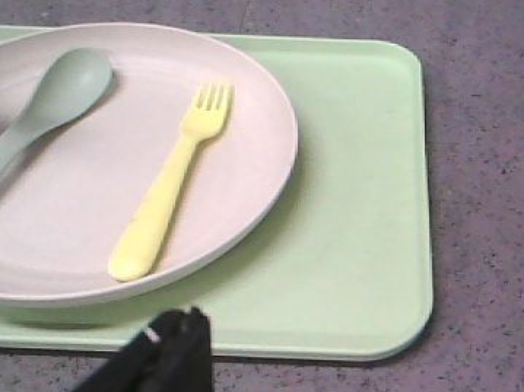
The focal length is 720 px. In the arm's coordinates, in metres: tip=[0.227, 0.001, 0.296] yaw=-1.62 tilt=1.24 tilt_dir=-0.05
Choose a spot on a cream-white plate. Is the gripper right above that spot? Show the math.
Cream-white plate: pixel (43, 238)
Going straight down, the gripper lands: below the image
Error right in the image ≈ -0.173 m
Error up in the image ≈ 0.199 m
Image right, in the arm's axes = (cos(yaw), sin(yaw)) = (cos(-1.62), sin(-1.62)) = (-0.049, -0.999)
Image up, in the arm's axes = (-sin(yaw), cos(yaw)) = (0.999, -0.049)
Move = error right · image right + error up · image up = -0.173 · (-0.049, -0.999) + 0.199 · (0.999, -0.049) = (0.207, 0.163) m
Target = tip + move = (0.227, 0.001) + (0.207, 0.163) = (0.434, 0.164) m
Length of the move = √(0.207² + 0.163²) = 0.263 m
Lined up (within 0.02 m)? 0.263 ≥ 0.02, so no
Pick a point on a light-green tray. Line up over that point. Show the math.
Light-green tray: pixel (327, 281)
Going straight down, the gripper lands: below the image
Error right in the image ≈ -0.023 m
Error up in the image ≈ 0.171 m
Image right, in the arm's axes = (cos(yaw), sin(yaw)) = (cos(-1.62), sin(-1.62)) = (-0.049, -0.999)
Image up, in the arm's axes = (-sin(yaw), cos(yaw)) = (0.999, -0.049)
Move = error right · image right + error up · image up = -0.023 · (-0.049, -0.999) + 0.171 · (0.999, -0.049) = (0.172, 0.015) m
Target = tip + move = (0.227, 0.001) + (0.172, 0.015) = (0.399, 0.016) m
Length of the move = √(0.172² + 0.015²) = 0.173 m
Lined up to begin with (within 0.02 m)? 0.173 ≥ 0.02, so no
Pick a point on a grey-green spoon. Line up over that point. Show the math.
Grey-green spoon: pixel (75, 82)
Going straight down, the gripper lands: below the image
Error right in the image ≈ -0.195 m
Error up in the image ≈ 0.334 m
Image right, in the arm's axes = (cos(yaw), sin(yaw)) = (cos(-1.62), sin(-1.62)) = (-0.049, -0.999)
Image up, in the arm's axes = (-sin(yaw), cos(yaw)) = (0.999, -0.049)
Move = error right · image right + error up · image up = -0.195 · (-0.049, -0.999) + 0.334 · (0.999, -0.049) = (0.343, 0.178) m
Target = tip + move = (0.227, 0.001) + (0.343, 0.178) = (0.570, 0.179) m
Length of the move = √(0.343² + 0.178²) = 0.386 m
Lined up to begin with (within 0.02 m)? 0.386 ≥ 0.02, so no
